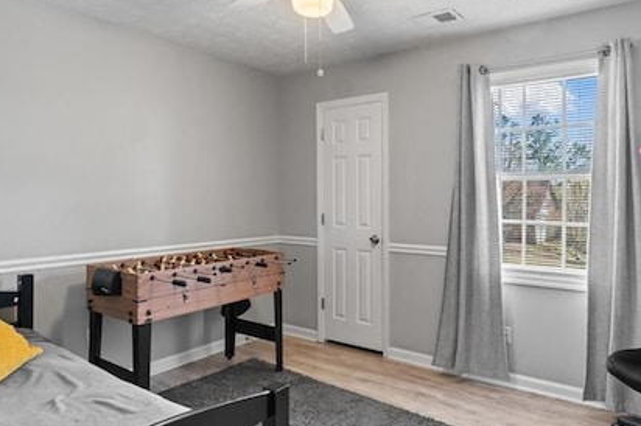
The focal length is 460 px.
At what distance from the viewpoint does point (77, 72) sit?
11.0 feet

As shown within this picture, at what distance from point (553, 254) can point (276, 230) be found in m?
2.66

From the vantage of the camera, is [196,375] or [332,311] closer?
[196,375]

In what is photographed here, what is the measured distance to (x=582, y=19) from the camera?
2.83 meters

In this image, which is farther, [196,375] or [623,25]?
[196,375]

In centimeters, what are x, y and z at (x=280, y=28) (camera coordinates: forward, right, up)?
(343, -26, 131)

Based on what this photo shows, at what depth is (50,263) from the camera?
3197 millimetres

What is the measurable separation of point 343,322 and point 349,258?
1.92 ft

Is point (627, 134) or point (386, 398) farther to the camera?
point (386, 398)

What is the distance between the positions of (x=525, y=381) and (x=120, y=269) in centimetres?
277

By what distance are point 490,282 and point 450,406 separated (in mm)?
894

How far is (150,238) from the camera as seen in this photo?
3.73 m

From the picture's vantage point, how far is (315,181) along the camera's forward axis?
14.6ft

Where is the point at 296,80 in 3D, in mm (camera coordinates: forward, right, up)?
(4576, -201, 1267)

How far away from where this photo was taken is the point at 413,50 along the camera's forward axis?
3.69 metres

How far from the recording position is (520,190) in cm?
315

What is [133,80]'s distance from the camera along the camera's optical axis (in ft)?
11.9

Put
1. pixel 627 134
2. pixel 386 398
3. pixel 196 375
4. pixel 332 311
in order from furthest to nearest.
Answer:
pixel 332 311 > pixel 196 375 > pixel 386 398 > pixel 627 134

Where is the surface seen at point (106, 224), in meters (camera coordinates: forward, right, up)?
(3.49, -1.48, -0.09)

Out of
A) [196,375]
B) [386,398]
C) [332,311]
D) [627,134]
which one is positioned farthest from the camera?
[332,311]

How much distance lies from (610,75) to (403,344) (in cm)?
246

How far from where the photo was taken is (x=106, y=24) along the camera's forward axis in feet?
11.4

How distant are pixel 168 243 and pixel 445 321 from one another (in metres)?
2.24
